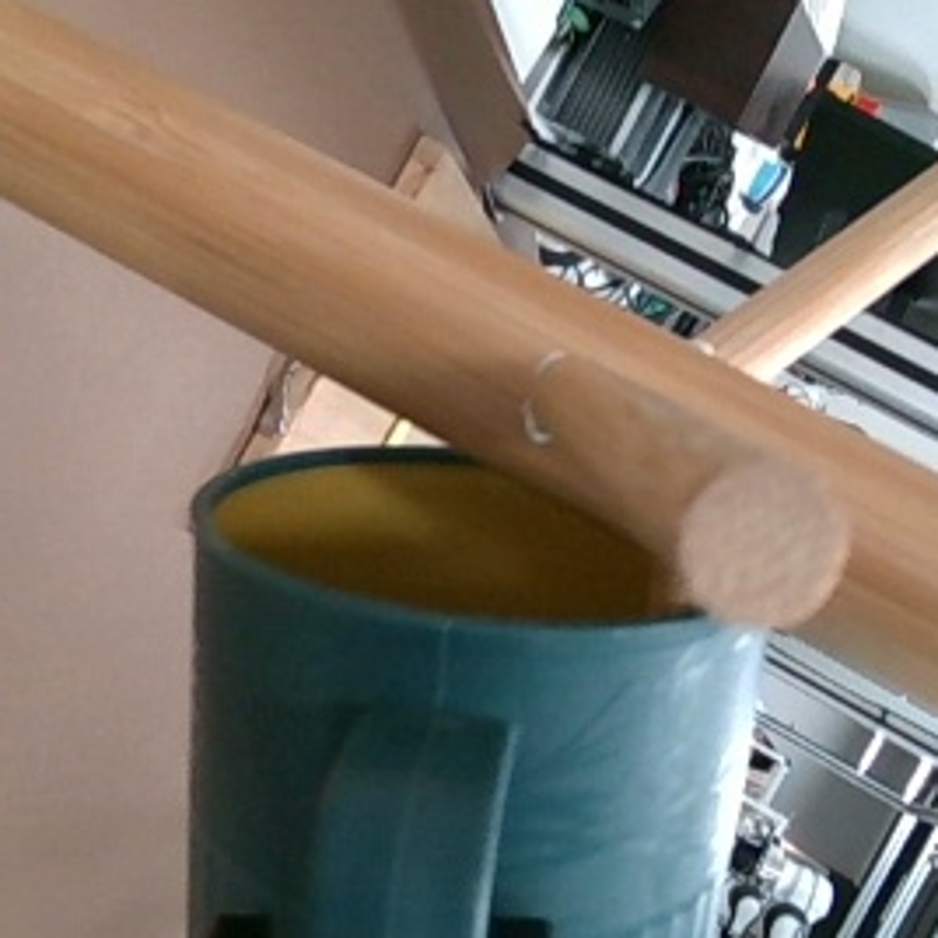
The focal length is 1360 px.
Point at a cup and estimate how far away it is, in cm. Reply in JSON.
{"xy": [460, 726], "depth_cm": 13.6}
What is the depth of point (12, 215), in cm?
43.1
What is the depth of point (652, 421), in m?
0.15
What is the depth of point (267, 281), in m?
0.16
